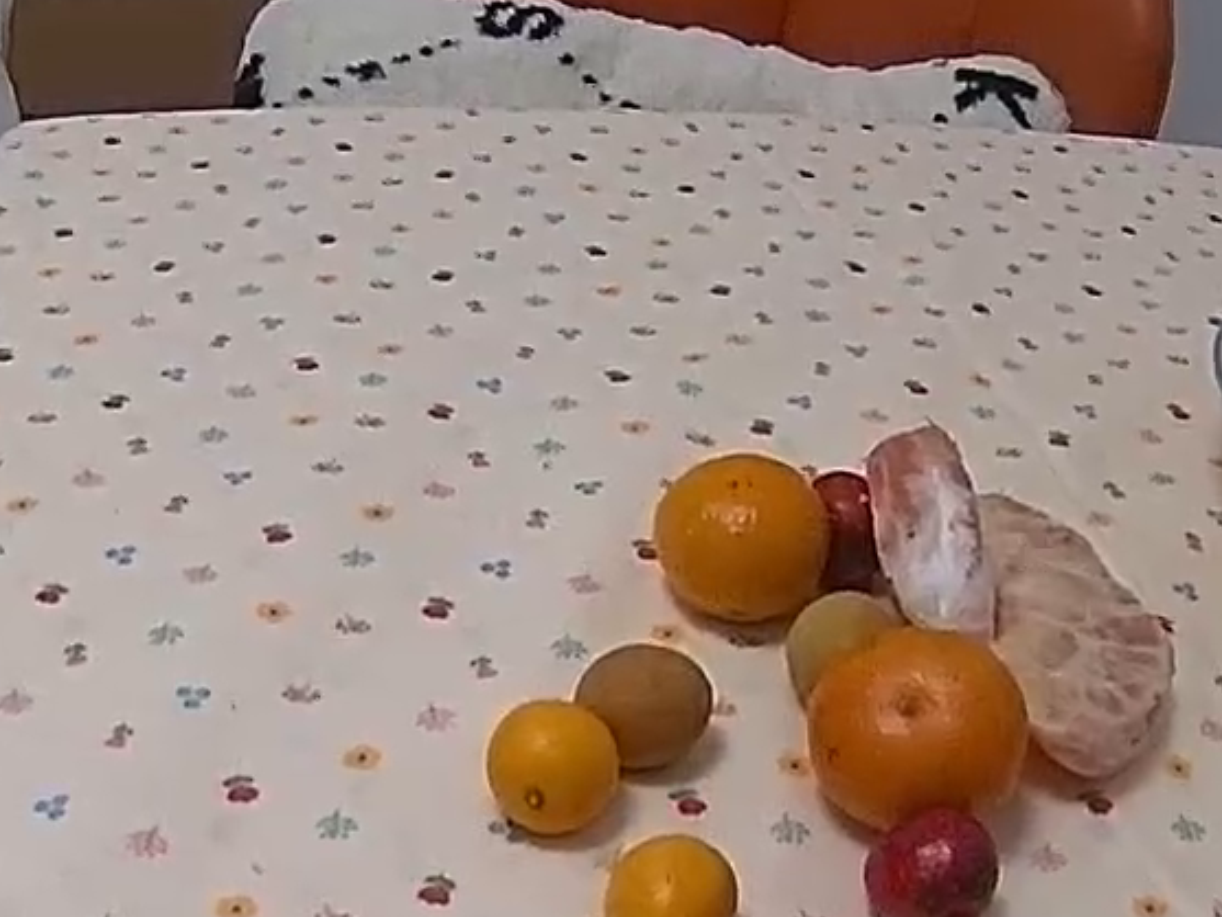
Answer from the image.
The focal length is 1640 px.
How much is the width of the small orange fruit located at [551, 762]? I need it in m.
0.026 m
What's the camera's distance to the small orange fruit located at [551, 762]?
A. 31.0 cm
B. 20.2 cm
A.
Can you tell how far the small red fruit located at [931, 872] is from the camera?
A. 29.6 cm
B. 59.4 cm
A.
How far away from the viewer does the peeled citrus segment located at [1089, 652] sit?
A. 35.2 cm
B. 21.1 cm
A.
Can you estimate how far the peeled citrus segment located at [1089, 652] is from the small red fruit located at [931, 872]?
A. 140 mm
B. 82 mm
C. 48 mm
B.
